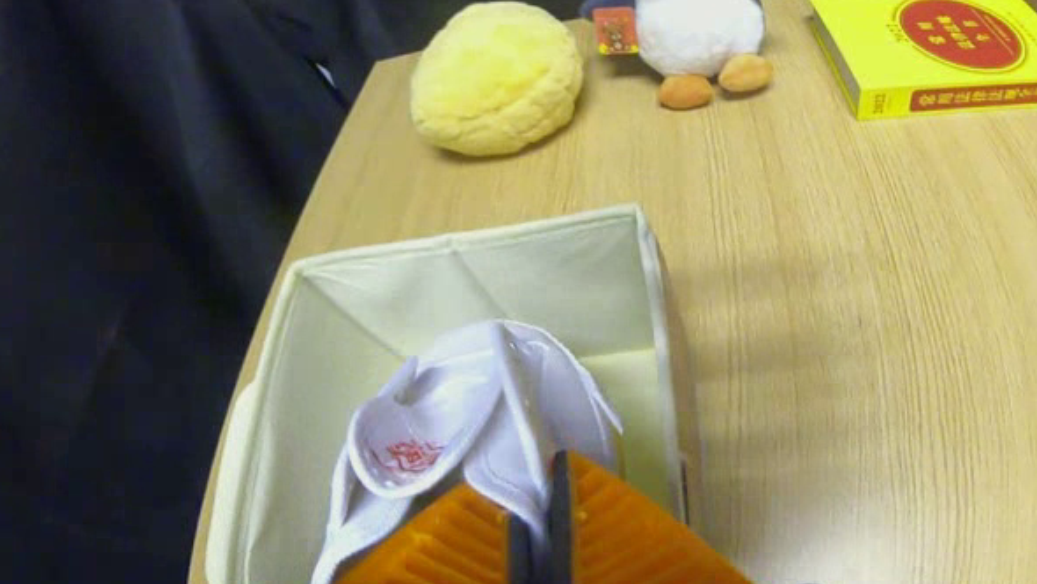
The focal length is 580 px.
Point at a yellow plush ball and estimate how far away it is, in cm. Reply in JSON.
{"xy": [498, 65], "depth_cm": 45.2}
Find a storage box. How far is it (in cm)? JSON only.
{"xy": [561, 273], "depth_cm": 26.7}
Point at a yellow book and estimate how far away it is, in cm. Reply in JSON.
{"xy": [935, 48], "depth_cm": 40.6}
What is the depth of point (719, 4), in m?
0.44
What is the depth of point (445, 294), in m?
0.29
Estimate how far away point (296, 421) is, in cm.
25.4
